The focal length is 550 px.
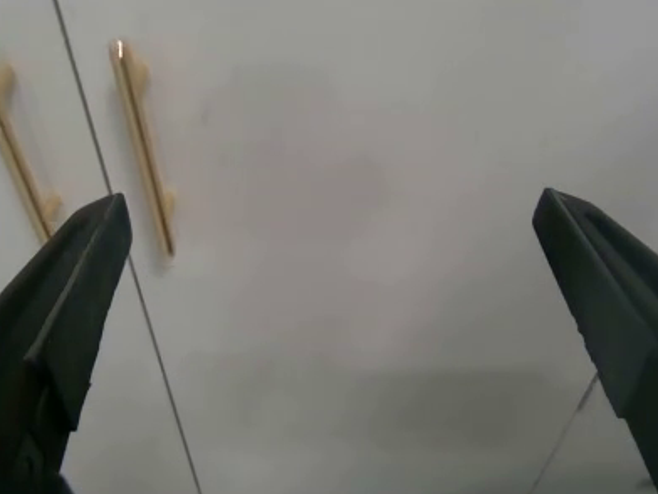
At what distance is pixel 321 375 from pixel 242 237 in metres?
0.20

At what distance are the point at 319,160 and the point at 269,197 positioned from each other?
0.147ft

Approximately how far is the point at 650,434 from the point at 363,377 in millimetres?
451

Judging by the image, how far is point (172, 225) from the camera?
379 mm

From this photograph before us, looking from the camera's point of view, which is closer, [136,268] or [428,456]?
[136,268]

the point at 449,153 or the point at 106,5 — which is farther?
the point at 449,153

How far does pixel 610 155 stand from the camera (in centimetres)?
35.8

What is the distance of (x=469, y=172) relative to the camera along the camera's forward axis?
36.1 cm

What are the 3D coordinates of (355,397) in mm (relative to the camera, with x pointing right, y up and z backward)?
(26, -152, -557)

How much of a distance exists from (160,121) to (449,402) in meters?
0.41

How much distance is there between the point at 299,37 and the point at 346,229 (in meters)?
0.14

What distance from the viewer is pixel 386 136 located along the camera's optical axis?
13.30 inches

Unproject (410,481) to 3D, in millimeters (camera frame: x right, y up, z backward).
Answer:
(107, -309, -731)

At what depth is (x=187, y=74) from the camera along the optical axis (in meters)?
0.30

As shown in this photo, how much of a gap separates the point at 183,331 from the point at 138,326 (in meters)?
0.04

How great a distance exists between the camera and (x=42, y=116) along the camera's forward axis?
312 millimetres

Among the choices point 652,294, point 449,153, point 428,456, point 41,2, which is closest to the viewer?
point 652,294

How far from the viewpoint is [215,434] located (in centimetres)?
60.5

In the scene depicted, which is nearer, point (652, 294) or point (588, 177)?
point (652, 294)

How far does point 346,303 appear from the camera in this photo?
0.45 m

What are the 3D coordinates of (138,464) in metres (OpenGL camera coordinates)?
(-0.232, -0.264, -0.652)

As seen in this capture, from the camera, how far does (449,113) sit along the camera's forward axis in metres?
0.33

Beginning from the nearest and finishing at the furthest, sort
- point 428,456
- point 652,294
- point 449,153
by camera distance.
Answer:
point 652,294 → point 449,153 → point 428,456
